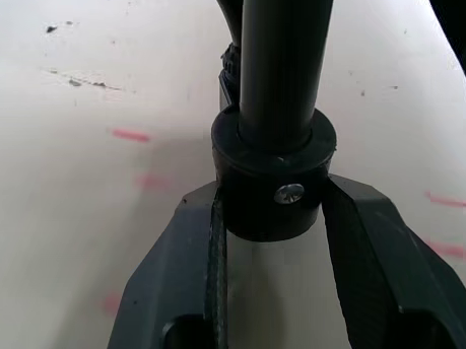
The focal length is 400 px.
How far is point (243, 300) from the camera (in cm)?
9.7
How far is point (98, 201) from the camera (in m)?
0.111
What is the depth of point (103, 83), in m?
0.144
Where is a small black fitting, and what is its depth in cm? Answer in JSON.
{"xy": [270, 191], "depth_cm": 8.4}
